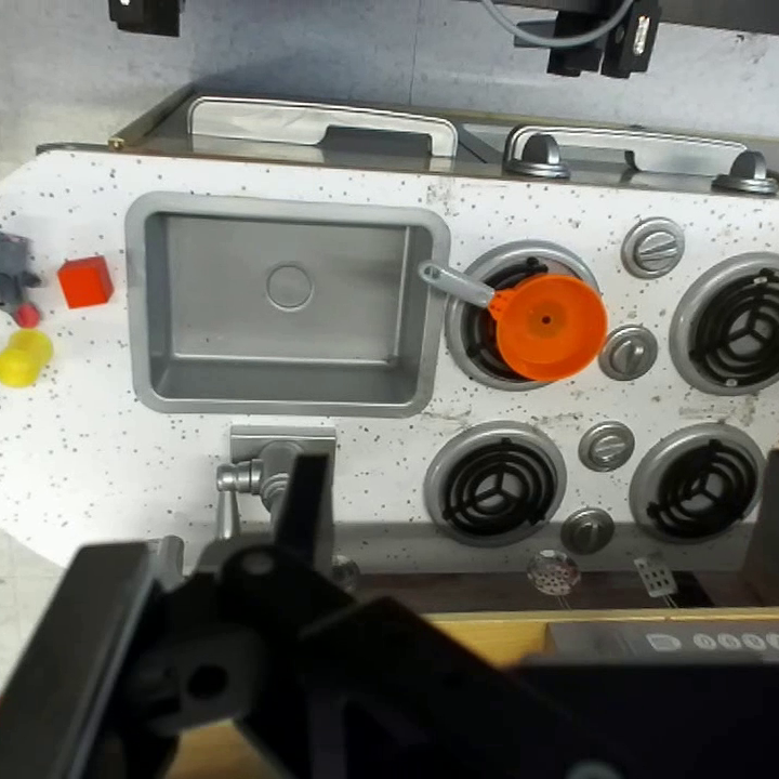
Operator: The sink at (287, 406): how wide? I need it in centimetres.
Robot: 24.6 cm
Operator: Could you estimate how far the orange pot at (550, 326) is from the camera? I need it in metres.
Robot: 0.643 m
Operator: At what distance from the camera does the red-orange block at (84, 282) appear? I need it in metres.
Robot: 0.581 m
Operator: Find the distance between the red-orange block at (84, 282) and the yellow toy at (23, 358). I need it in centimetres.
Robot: 8.3 cm
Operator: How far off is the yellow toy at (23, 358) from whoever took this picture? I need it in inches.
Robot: 23.9 in
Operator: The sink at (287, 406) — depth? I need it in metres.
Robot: 0.678 m
